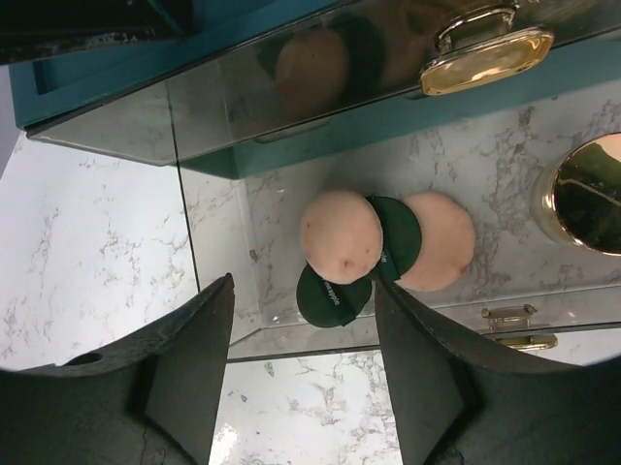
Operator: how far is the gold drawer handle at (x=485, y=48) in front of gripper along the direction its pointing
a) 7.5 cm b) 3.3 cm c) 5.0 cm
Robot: b
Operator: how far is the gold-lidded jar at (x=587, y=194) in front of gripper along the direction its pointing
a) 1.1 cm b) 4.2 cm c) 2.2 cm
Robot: b
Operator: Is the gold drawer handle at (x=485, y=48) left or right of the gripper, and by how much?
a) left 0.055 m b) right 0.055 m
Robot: b
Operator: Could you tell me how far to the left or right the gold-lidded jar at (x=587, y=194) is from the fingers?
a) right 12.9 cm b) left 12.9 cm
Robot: a
